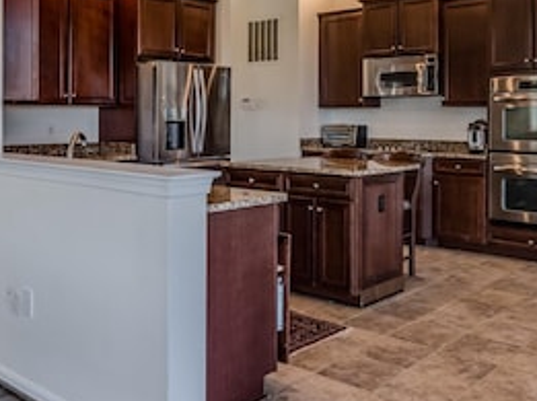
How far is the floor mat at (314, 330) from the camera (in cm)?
372.6
